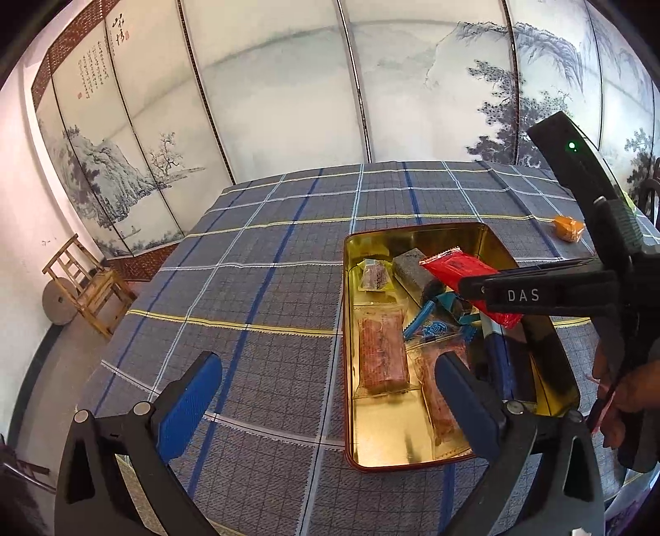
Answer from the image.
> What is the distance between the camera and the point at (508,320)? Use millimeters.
146 millimeters
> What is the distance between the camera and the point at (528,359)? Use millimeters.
158 millimeters
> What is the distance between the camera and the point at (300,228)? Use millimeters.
401 millimeters
